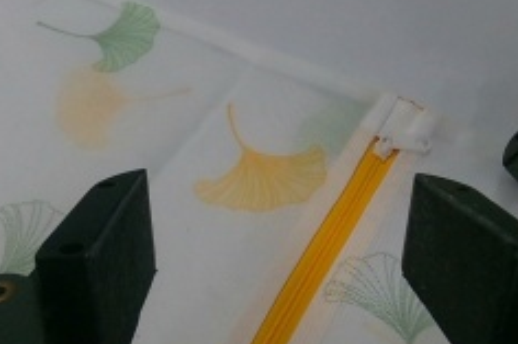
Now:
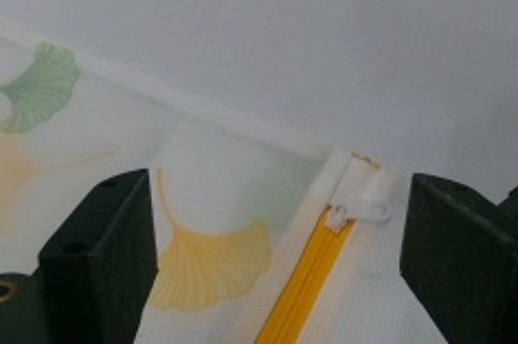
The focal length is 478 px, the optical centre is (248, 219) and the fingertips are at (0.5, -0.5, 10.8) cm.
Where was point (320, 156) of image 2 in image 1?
[370, 99]
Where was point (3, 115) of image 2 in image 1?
[96, 57]
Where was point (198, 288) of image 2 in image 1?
[264, 195]
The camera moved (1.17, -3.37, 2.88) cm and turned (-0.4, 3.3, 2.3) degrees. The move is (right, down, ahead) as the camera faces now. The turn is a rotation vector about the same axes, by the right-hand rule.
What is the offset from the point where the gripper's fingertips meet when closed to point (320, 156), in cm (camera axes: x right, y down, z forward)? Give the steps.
Same point in image 1: (370, 99)
Lens distortion: small
With the camera's turn undone = (370, 99) rotated by (0.4, -3.3, -2.3) degrees = (336, 93)
Parallax in y = 93 − 156 = -63 px
Pixels from centre = 93 − 219 = -126 px
Depth = (focal length × move down − pixels from centre × move ahead) ÷ parallax = (478 × (-3.37) − (-126) × 2.88) ÷ (-63) = (-1610.86 − (-362.88)) ÷ (-63) = -1247.98 ÷ (-63) = 19.8 cm
Right of the camera = (x − centre x) × depth ÷ focal length = (320 − 248) × 19.8 ÷ 478 = 3.0 cm
Down from the camera = (y − centre y) × depth ÷ focal length = (156 − 219) × 19.8 ÷ 478 = -2.6 cm
From the fingertips = (right, down, depth) − fingertips = (3.0, -2.6, 19.8) − (0.5, -0.5, 10.8) = (2.5, -2.1, 9.0) cm
Would closing now pinch that exact spot? no
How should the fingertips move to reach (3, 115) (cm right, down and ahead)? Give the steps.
Same point in image 1: (96, 57)
Lens distortion: small
With the camera's turn undone = (96, 57) rotated by (0.4, -3.3, -2.3) degrees = (58, 57)
Parallax in y = 57 − 115 = -58 px
Pixels from centre = 57 − 219 = -162 px
Depth = (focal length × move down − pixels from centre × move ahead) ÷ parallax = (478 × (-3.37) − (-162) × 2.88) ÷ (-58) = (-1610.86 − (-466.56)) ÷ (-58) = -1144.3 ÷ (-58) = 19.7 cm
Right of the camera ≈ -10.2 cm
Down from the camera ≈ -4.4 cm
From the fingertips = (right, down, depth) − fingertips = (-10.2, -4.4, 19.7) − (0.5, -0.5, 10.8) = (-10.7, -3.9, 8.9) cm
Would closing now pinch that exact spot? no
